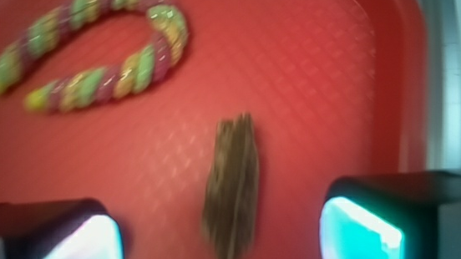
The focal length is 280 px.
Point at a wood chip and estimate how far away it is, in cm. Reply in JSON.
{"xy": [231, 202], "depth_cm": 12.2}
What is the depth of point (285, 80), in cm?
14.6
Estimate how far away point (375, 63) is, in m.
0.141
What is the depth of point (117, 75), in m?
0.142
